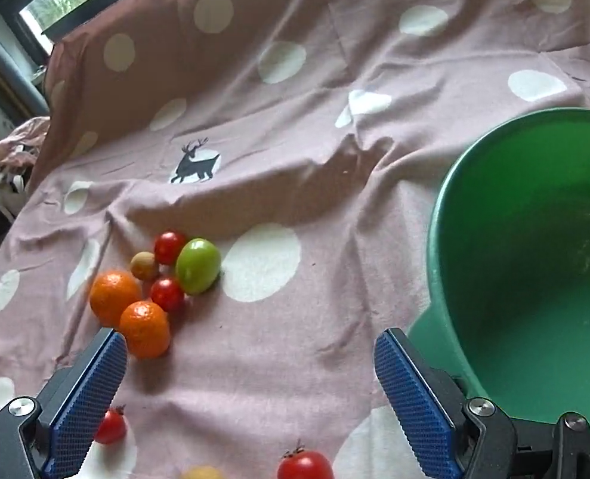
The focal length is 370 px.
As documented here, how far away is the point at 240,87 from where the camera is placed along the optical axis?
461 millimetres

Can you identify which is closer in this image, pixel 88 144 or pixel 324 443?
pixel 324 443

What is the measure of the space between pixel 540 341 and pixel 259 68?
0.448m

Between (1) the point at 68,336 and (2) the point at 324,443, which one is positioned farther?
(1) the point at 68,336

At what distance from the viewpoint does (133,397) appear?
239 millimetres

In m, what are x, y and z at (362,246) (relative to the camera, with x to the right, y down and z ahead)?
(0.044, 0.004, 0.235)

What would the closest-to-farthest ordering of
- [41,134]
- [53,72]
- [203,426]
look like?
1. [203,426]
2. [53,72]
3. [41,134]

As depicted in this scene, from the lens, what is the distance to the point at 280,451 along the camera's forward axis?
0.606 feet

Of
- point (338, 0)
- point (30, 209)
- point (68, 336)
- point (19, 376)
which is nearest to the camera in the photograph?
point (68, 336)

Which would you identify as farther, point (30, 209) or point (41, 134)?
point (41, 134)

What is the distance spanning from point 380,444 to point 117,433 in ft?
0.578

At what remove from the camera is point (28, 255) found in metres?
0.416

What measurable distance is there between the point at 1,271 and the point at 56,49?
0.425 metres

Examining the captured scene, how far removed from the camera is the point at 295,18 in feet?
1.483

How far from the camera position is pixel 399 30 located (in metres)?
0.408

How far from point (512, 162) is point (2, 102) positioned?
4.521 ft

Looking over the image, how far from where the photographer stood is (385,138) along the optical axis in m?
0.277

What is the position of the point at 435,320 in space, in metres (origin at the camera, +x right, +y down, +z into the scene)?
(0.053, 0.030, 0.130)

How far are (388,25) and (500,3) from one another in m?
0.168

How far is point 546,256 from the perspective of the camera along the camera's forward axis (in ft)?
0.654

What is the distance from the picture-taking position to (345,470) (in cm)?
16.6

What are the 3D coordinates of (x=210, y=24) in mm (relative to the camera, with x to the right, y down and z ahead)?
(-124, -339, 498)

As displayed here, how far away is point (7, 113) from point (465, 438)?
1.389 m
